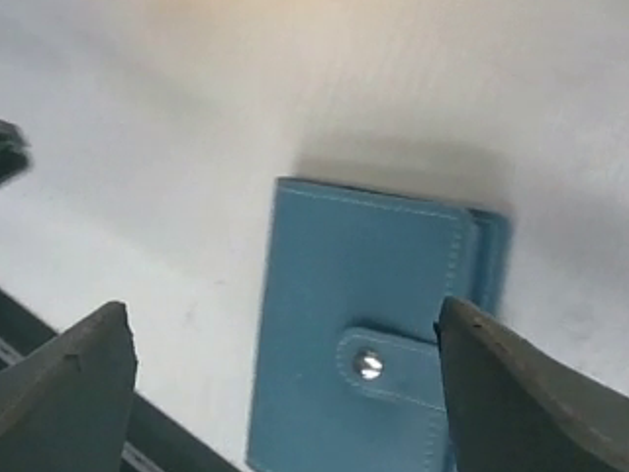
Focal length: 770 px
closest to cam between point (x=551, y=406) and the card holder @ (x=355, y=333)? Answer: Point (x=551, y=406).
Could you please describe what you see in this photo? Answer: A blue case with pale stitching and a strap fastened by a shiny metal snap lies on a whitish surface. Two dark gripper fingers reach in from the lower left and lower right. Part of a small dark object shows at the left edge, and a dark strip crosses the lower left corner.
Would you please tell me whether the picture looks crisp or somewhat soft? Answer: The picture looks somewhat soft and slightly blurry.
Looking at this photo, what's the depth of point (x=124, y=47)? No need to be exact. Don't use digits. Answer: Thirty-one centimetres.
